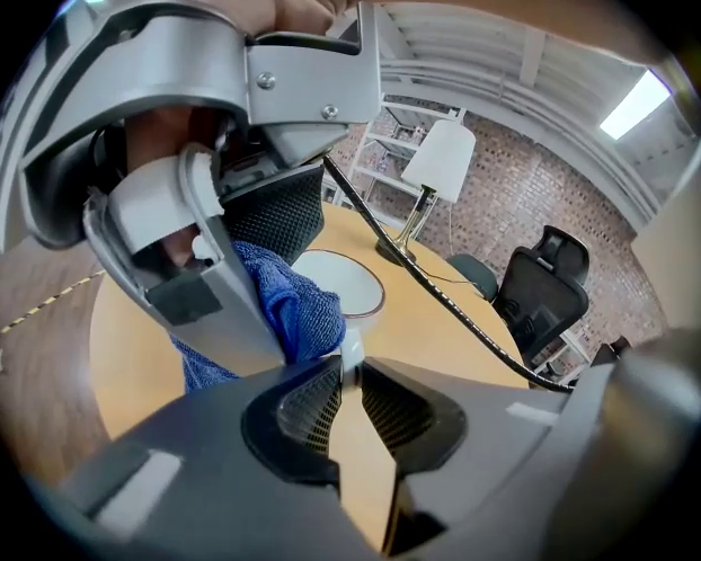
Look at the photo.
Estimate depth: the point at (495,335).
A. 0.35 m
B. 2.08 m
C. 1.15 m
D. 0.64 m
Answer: A
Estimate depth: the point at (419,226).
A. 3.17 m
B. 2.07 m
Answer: B
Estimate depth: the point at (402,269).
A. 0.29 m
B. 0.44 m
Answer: B
